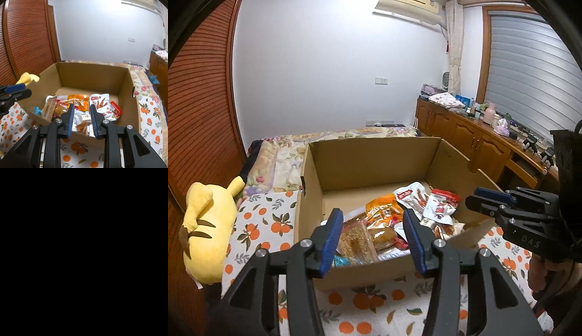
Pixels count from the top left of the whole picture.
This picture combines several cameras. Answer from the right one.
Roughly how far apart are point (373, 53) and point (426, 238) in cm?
212.9

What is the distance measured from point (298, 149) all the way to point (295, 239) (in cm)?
107.7

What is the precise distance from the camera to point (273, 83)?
54.94 inches

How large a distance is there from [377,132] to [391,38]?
135.6 cm

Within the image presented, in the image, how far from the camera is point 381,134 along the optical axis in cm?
134.1

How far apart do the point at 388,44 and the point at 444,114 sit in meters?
1.160

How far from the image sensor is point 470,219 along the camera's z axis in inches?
10.55

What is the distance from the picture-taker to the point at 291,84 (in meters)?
1.499

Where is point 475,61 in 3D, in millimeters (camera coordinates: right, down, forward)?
(1282, -1394, 1340)

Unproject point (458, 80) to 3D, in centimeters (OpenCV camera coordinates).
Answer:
(111.5, -121.8, 163.4)

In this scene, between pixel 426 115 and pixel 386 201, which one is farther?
pixel 426 115

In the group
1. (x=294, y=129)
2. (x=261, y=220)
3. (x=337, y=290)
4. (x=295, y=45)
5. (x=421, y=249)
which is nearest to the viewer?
(x=421, y=249)

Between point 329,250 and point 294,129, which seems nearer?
point 329,250

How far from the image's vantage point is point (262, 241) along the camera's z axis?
0.739 feet

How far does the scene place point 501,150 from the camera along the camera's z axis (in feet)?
3.372

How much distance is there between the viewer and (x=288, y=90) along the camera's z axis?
60.09 inches

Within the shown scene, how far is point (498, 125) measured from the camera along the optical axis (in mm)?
1116
